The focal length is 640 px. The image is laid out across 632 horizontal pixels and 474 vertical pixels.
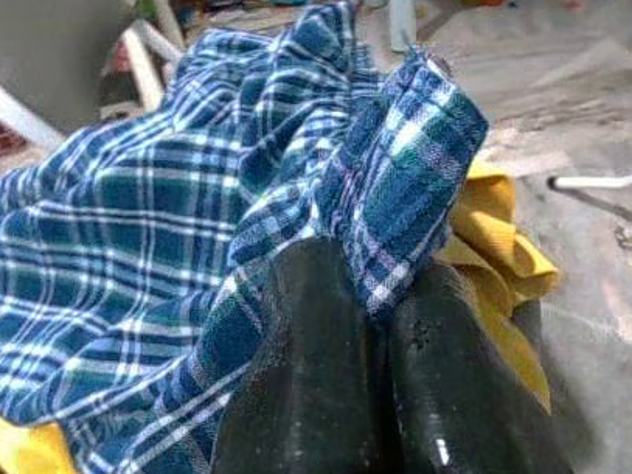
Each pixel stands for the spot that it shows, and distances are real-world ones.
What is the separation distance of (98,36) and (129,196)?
62.4 cm

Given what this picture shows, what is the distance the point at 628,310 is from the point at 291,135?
985 mm

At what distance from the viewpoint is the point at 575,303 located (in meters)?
1.029

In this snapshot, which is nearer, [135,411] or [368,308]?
[368,308]

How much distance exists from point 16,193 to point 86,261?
6.9 centimetres

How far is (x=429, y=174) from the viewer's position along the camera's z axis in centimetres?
7.5

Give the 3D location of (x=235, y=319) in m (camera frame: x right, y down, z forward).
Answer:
(-0.015, 0.015, 0.116)

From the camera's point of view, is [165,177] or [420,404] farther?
[165,177]

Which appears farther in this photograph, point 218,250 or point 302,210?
point 218,250

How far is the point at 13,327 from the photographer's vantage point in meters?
0.210

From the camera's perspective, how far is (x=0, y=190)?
256mm

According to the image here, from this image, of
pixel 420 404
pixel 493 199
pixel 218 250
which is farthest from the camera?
pixel 493 199

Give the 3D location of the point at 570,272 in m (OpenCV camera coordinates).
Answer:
(0.442, 0.063, 1.083)

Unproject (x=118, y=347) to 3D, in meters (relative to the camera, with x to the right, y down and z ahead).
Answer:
(-0.056, 0.031, 0.176)

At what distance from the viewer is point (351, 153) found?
3.79 inches

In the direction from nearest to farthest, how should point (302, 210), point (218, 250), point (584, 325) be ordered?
point (302, 210) < point (218, 250) < point (584, 325)

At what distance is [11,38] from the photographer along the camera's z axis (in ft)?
1.844

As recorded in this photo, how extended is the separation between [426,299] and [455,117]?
0.022 metres

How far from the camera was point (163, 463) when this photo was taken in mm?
134

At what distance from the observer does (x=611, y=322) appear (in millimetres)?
989

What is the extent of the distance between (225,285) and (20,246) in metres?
0.125

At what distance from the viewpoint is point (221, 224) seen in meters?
0.180

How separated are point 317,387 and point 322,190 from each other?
5.1 cm
